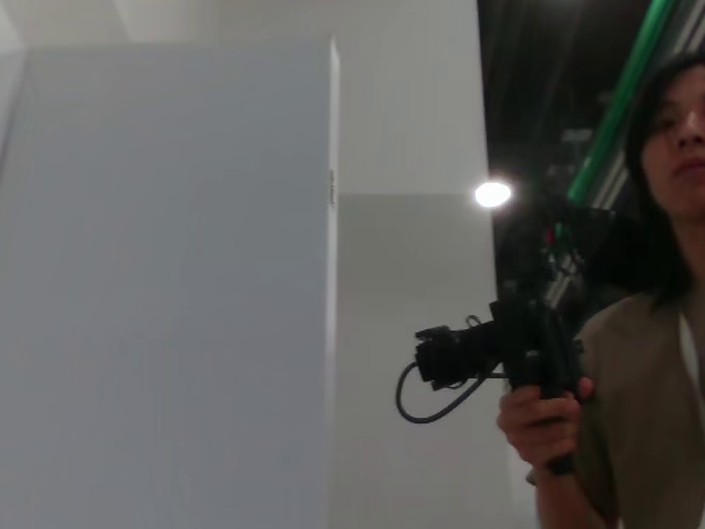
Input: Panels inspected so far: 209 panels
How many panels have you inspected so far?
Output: 209 panels
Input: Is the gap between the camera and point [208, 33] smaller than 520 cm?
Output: Yes
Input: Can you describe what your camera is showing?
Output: A person with long dark hair stands at the right holding a black handheld device with a looping cable, next to large pale panels, with a bright light and a green bar against a dark background.
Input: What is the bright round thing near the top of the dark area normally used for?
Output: Giving light
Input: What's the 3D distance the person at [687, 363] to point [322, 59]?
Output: Close to 55.1 cm.
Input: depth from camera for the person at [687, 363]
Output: Roughly 102.5 cm.
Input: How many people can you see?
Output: One
